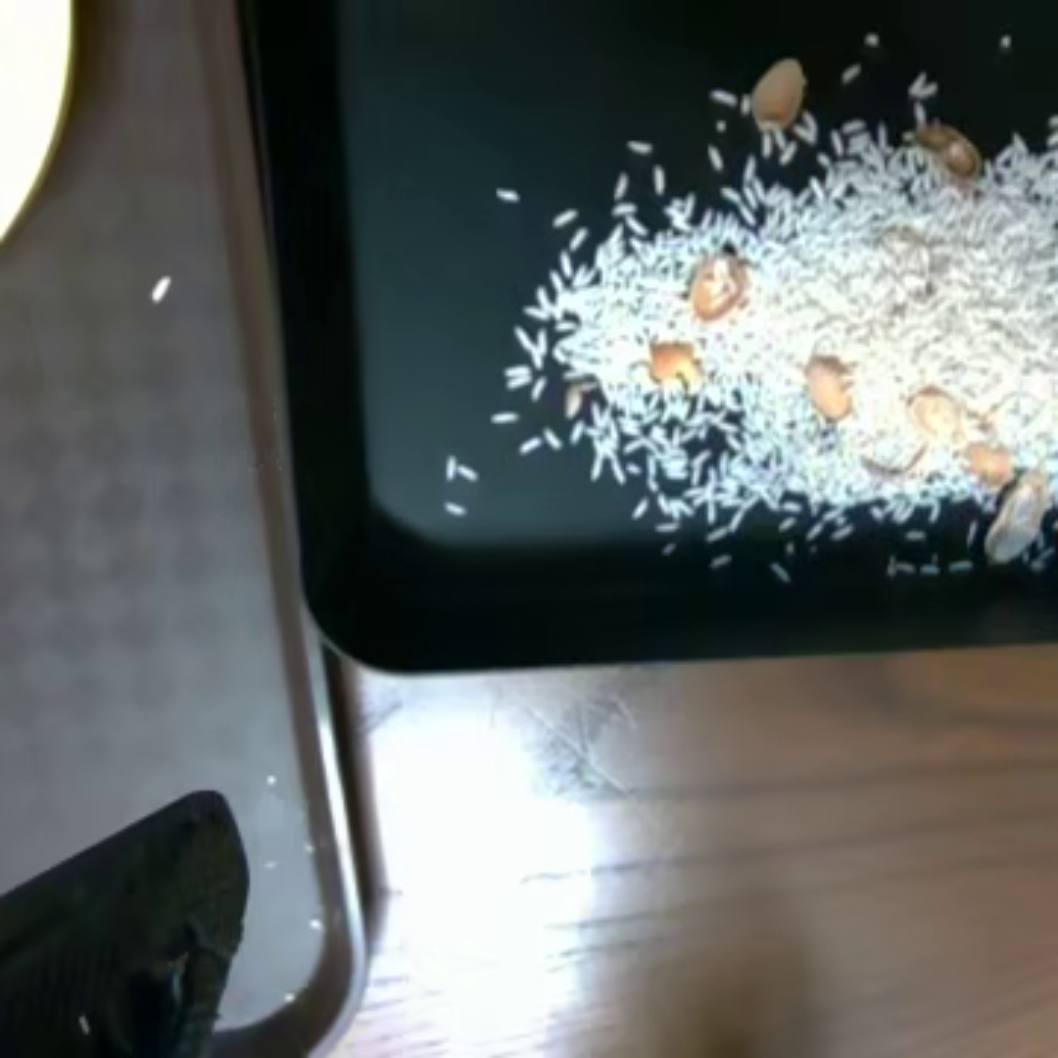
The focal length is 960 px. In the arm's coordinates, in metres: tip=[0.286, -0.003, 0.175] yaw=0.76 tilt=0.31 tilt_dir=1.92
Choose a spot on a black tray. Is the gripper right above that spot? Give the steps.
Black tray: at (433, 104)
Spot straight below the gripper: (595, 553)
Gap right in the image ≈ -0.043 m
Gap up in the image ≈ 0.121 m
Image right, in the arm's axes = (cos(yaw), sin(yaw)) = (cos(0.76), sin(0.76)) = (0.725, 0.689)
Image up, in the arm's axes = (-sin(yaw), cos(yaw)) = (-0.689, 0.725)
Move = gap right × image right + gap up × image up = -0.043 × (0.725, 0.689) + 0.121 × (-0.689, 0.725) = (-0.115, 0.058) m
New position = tip + move = (0.286, -0.003) + (-0.115, 0.058) = (0.171, 0.055) m
Length of the move = √((-0.115)² + 0.058²) = 0.129 m
Lined up (within 0.02 m)? 0.129 ≥ 0.02, so no
